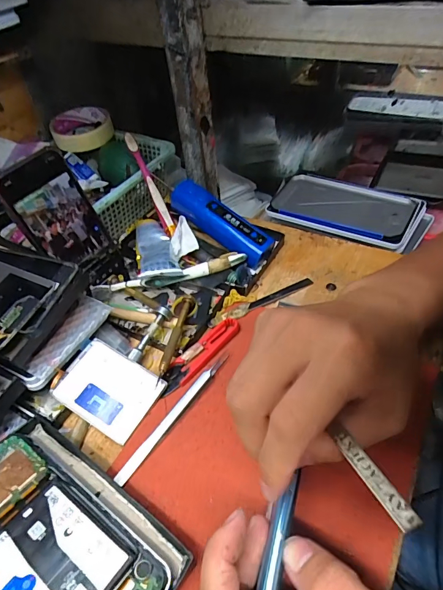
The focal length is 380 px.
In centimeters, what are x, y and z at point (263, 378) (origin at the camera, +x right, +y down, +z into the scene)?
(2.1, 4.2, 18.8)

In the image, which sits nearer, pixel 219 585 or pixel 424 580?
pixel 219 585

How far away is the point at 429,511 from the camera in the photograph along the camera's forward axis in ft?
1.34

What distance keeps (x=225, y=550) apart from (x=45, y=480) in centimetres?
15.9

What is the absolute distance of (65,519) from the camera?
10.28 inches

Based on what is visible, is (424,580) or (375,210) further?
(375,210)

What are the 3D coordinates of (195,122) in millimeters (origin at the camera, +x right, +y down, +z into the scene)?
(-28, -186, 418)

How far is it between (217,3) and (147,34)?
0.08 m

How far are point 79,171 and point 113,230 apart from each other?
0.298ft

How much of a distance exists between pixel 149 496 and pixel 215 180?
358 millimetres

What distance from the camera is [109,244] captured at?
1.431 feet

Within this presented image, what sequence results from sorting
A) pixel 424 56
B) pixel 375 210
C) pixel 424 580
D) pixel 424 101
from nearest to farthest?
pixel 424 56
pixel 424 580
pixel 375 210
pixel 424 101

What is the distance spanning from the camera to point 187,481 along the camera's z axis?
0.934ft

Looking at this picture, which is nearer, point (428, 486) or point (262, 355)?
point (262, 355)

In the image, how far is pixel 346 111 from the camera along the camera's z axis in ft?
2.25

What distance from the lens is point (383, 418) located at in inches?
7.65

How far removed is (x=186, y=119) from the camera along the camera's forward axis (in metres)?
0.42

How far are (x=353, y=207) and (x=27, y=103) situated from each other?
17.70 inches

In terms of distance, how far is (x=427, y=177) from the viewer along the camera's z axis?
0.56m

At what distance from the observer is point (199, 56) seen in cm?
37.7

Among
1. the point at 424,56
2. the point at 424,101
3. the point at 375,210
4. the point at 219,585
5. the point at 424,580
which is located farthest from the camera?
the point at 424,101

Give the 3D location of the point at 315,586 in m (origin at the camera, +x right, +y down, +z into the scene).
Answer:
(0.041, 0.127, 0.162)

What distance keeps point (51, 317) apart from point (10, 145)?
30.3cm
